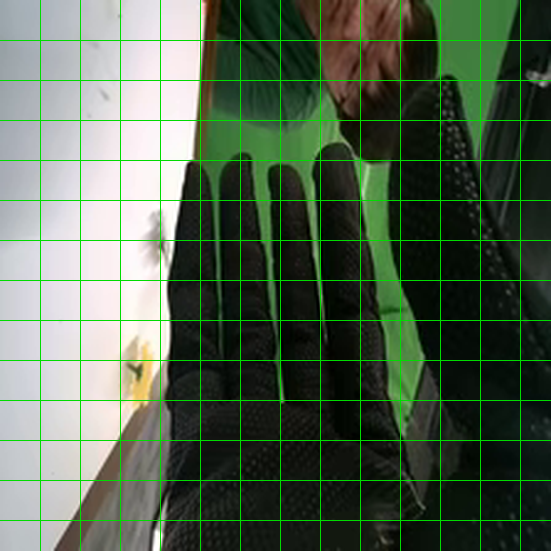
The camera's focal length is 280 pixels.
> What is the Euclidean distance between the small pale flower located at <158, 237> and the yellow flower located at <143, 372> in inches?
3.6 in
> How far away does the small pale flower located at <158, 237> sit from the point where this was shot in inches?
13.3 in
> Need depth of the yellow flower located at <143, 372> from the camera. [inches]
12.2 in
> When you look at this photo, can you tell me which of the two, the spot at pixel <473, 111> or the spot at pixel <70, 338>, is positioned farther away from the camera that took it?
The spot at pixel <473, 111>
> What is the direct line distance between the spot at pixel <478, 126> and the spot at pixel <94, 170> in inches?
62.8 in
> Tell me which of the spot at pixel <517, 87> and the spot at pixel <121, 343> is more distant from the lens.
The spot at pixel <517, 87>
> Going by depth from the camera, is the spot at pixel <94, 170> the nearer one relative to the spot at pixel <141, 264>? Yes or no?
Yes
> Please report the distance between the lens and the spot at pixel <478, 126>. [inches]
51.8 in
